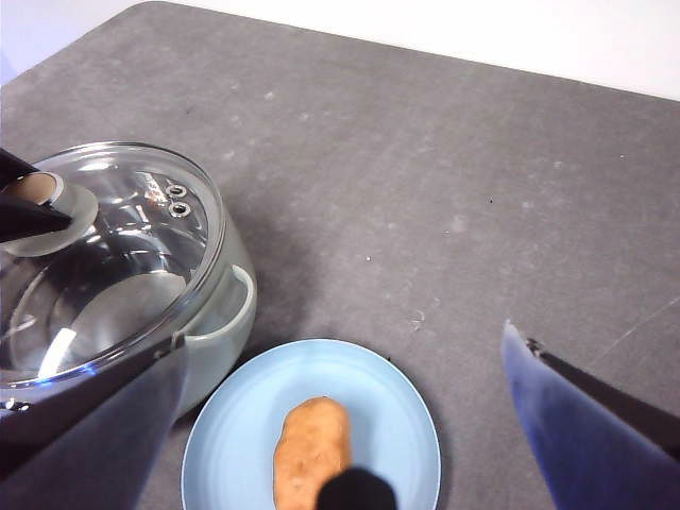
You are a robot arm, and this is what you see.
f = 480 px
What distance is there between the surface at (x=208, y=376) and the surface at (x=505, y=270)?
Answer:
30.8 cm
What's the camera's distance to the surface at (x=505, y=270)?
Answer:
49.8 cm
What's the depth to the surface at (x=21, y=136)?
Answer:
69.2 cm
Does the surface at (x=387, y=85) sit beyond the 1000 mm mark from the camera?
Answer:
No
